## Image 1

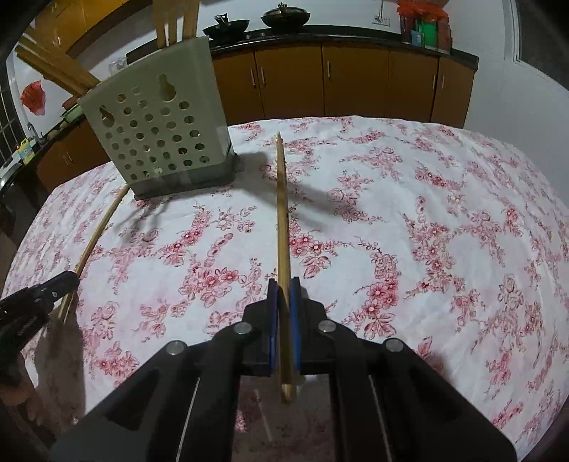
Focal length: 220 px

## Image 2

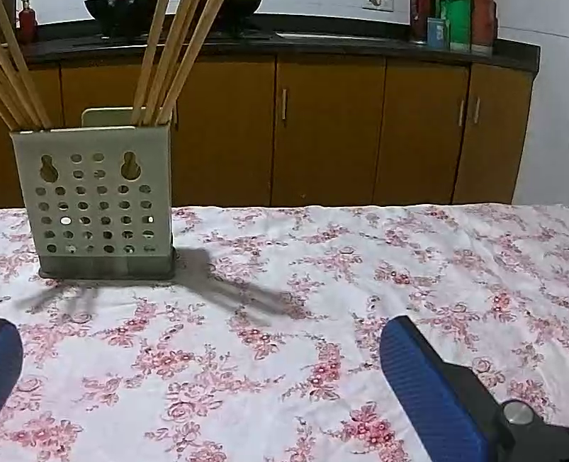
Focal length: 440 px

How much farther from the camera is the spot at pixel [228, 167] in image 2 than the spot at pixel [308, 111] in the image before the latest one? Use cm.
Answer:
36.5 cm
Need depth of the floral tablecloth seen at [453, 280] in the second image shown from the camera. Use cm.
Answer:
42.4 cm
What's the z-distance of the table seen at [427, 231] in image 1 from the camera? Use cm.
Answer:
14.9 cm
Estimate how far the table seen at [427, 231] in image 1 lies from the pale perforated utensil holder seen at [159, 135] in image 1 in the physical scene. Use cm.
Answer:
24.4 cm
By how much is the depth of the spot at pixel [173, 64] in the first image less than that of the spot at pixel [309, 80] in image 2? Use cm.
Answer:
137.9 cm
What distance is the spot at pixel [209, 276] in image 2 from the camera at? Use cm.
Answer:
39.7 cm
